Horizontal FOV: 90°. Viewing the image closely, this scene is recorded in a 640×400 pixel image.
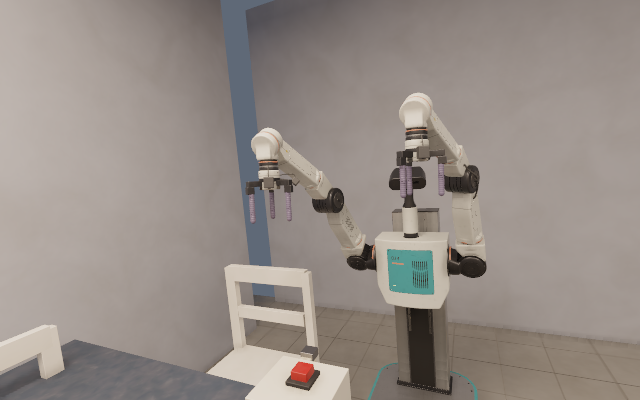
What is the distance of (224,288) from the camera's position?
2.56 meters

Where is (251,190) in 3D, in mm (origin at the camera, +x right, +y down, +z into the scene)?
(-216, -30, 1010)

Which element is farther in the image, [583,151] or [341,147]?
[341,147]

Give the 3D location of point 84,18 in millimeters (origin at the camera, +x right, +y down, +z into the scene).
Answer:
(-1228, -947, 1674)

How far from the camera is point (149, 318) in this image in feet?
6.42

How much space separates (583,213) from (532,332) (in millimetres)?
984

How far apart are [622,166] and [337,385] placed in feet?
8.31

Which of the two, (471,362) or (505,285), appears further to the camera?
(505,285)

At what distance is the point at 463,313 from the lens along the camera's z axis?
8.832ft

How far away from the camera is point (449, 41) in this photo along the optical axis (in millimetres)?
2467

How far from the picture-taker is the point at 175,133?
2175mm

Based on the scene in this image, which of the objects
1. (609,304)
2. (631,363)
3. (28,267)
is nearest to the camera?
(28,267)

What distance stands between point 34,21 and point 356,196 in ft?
7.69

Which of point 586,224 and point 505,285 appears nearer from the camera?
point 586,224

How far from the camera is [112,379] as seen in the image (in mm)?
1098

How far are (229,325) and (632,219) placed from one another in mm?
3003

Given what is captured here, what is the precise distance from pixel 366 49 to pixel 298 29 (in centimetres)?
70.0

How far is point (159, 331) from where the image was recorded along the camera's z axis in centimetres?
201.7

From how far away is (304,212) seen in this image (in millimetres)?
3191

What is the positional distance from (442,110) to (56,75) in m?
2.46

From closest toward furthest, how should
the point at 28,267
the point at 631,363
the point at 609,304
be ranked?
the point at 28,267
the point at 631,363
the point at 609,304

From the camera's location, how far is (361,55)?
275.6cm

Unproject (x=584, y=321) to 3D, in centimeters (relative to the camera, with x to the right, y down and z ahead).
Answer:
(193.5, 88.9, 234.8)
